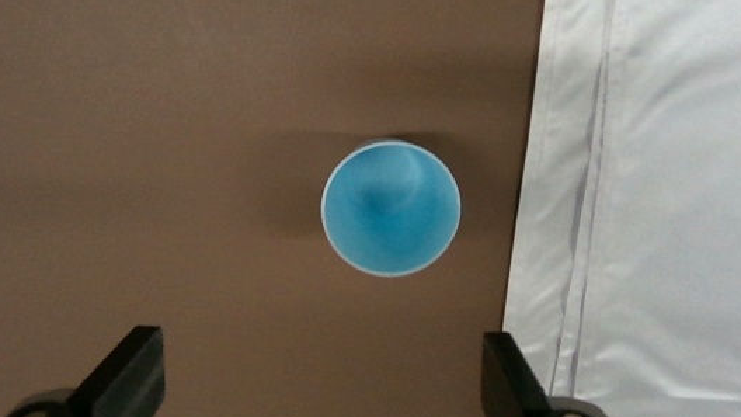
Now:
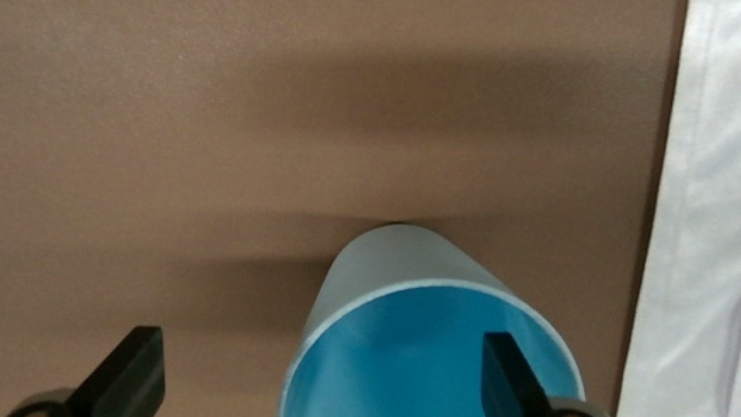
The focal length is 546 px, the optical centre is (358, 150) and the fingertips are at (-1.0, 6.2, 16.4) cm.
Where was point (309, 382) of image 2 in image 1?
[331, 216]
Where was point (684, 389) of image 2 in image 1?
[551, 233]
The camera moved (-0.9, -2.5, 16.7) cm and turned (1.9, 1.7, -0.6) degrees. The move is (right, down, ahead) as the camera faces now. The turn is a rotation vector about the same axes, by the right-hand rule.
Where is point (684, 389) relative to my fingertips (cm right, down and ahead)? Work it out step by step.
Same point in image 1: (551, 233)
Lens distortion: small
Without the rotation = (551, 233) rotated by (-1.9, -1.7, 0.6) degrees = (533, 253)
Parallax in x = 533 - 684 = -151 px
Pixels from centre = 533 - 358 = 175 px
Depth = (focal length * move right - pixels from centre * move ahead) / parallax = (546 * (-0.9) - 175 * 16.7) / (-151) = (-491.4 - 2922.5) / (-151) = -3413.9 / (-151) = 22.6 cm
Right of the camera: about 13.7 cm
Down from the camera: about 10.0 cm
From the fingertips = (right, down, depth) - fingertips = (13.7, 10.0, 22.6) - (-1.0, 6.2, 16.4) = (14.7, 3.8, 6.2) cm
Would closing now pinch that exact spot? no
